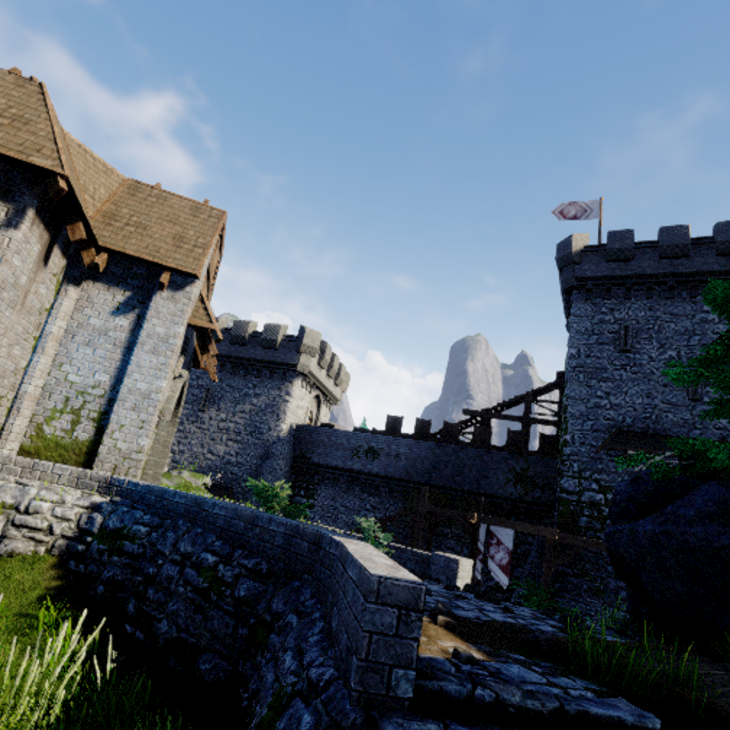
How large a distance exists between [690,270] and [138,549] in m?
28.4

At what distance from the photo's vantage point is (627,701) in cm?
389

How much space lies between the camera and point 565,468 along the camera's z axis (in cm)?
2475

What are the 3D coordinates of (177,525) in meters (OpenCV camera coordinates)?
(-3.26, 2.79, 7.97)

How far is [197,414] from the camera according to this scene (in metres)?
33.7

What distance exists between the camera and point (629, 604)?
768 centimetres

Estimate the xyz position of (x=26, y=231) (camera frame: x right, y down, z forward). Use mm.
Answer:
(-6691, -2635, 9057)

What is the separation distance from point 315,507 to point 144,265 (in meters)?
23.1

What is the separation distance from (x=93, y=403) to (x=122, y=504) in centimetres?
354

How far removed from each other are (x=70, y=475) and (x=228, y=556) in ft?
15.2

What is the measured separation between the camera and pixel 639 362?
81.8 feet

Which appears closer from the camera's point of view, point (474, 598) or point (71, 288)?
point (474, 598)

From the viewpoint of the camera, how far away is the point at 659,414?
935 inches

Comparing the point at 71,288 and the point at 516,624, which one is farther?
the point at 71,288

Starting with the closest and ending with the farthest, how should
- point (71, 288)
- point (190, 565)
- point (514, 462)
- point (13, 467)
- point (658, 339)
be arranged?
point (190, 565), point (13, 467), point (71, 288), point (658, 339), point (514, 462)

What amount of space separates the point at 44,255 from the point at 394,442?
23737 millimetres

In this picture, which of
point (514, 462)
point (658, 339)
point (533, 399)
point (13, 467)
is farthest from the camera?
point (533, 399)

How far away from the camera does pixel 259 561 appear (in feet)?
22.2

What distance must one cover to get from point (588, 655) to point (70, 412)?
1147cm

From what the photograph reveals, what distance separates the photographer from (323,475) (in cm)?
3186

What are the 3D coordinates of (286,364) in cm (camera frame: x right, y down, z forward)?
(-570, -1, 3313)

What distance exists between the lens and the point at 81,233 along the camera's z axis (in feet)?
33.2

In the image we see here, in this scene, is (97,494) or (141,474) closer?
(97,494)
